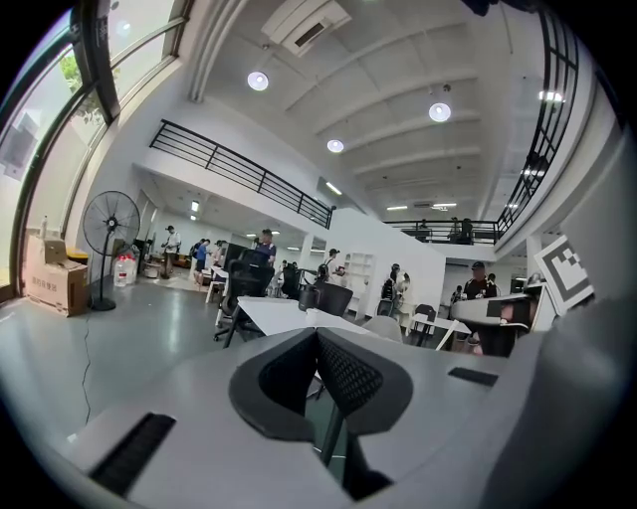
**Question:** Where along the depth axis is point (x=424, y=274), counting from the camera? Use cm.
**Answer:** 327.0 centimeters

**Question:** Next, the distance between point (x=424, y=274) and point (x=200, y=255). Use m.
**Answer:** 6.538 meters

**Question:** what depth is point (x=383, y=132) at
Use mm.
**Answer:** 4257 millimeters

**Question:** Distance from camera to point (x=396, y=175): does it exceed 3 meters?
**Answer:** Yes

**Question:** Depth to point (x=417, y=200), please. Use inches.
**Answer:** 270.4 inches

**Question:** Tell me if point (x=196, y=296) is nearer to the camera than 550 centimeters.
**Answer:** Yes

